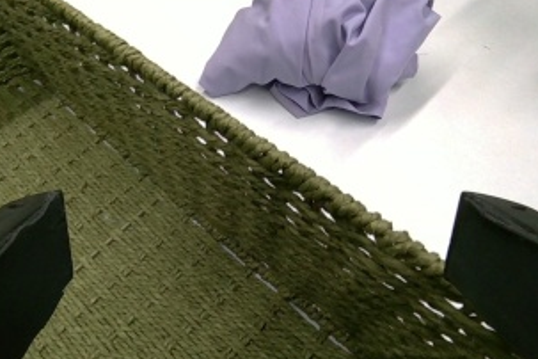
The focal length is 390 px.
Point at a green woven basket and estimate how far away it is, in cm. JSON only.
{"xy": [253, 299], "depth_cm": 22.6}
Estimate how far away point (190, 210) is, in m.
0.255
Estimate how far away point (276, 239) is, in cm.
18.6
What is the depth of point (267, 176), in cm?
14.7
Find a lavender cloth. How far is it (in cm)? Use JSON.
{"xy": [324, 41], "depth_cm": 25.4}
